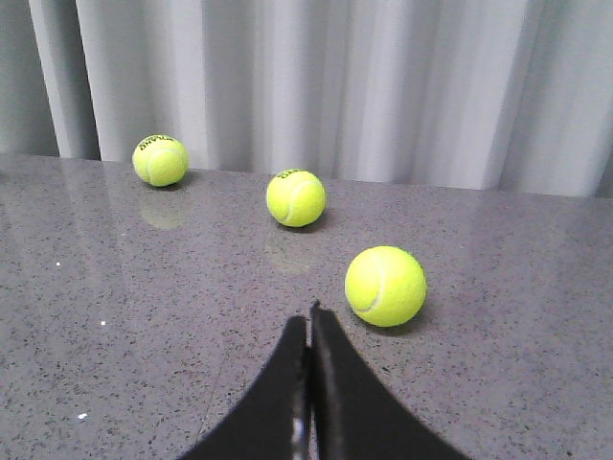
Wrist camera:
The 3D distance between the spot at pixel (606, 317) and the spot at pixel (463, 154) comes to 0.304 m.
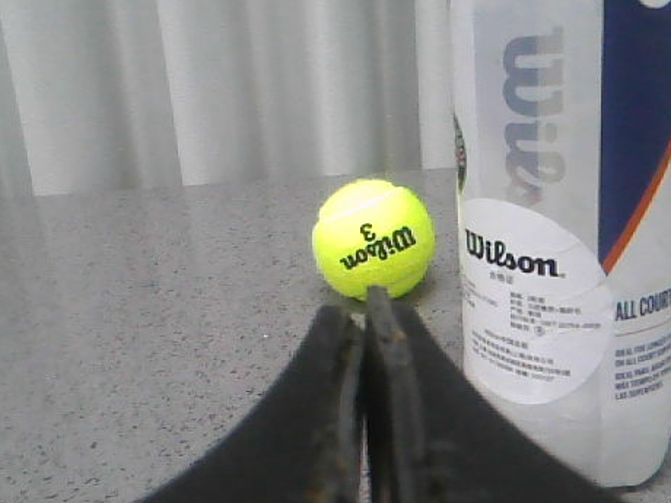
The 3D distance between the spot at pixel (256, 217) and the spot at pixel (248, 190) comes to 0.089 m.
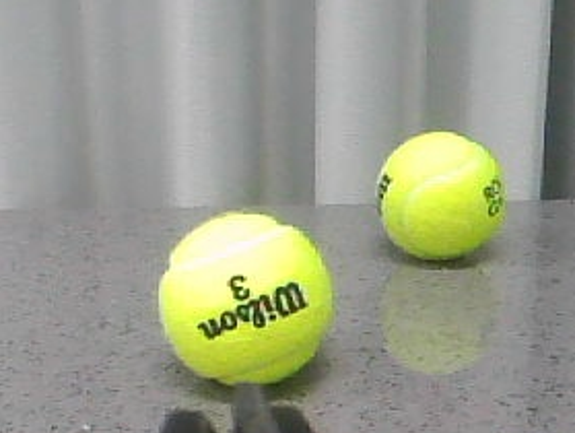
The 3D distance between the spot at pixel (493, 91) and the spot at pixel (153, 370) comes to 0.346 m.
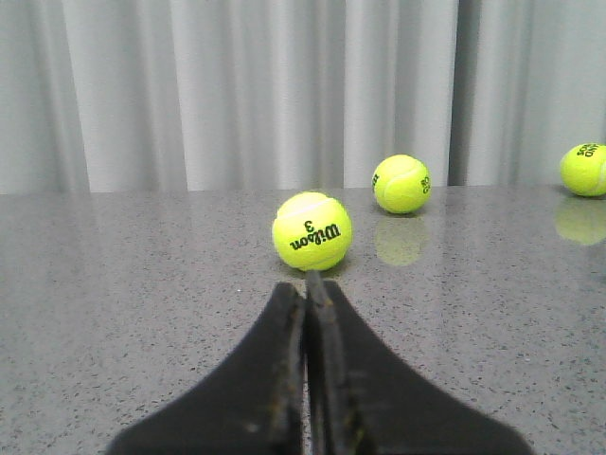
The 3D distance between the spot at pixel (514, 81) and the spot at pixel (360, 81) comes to 0.213 m.
